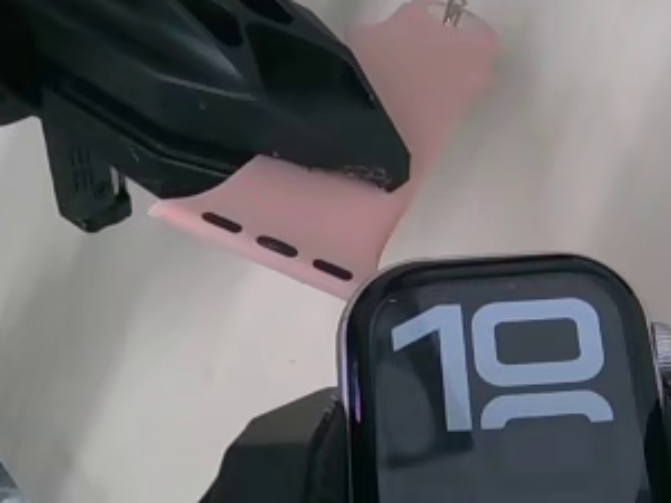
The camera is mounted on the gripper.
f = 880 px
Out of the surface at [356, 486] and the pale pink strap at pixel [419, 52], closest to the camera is the surface at [356, 486].
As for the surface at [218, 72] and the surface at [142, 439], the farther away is the surface at [142, 439].
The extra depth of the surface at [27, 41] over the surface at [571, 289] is 3.5 centimeters.
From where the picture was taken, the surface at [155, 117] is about 12.3 centimeters away.
